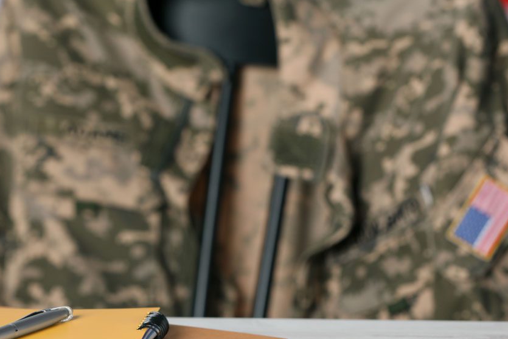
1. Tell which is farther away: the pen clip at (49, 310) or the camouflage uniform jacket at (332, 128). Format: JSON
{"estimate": "camouflage uniform jacket"}
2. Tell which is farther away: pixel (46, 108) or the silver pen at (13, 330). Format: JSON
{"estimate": "pixel (46, 108)"}
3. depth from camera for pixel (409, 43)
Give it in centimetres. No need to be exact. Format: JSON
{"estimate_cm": 145}
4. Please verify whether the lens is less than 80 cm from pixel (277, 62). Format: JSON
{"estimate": false}
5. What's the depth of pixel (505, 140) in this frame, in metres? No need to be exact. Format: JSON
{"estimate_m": 1.43}
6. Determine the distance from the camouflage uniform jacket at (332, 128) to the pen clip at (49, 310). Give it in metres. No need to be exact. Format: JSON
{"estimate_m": 0.60}
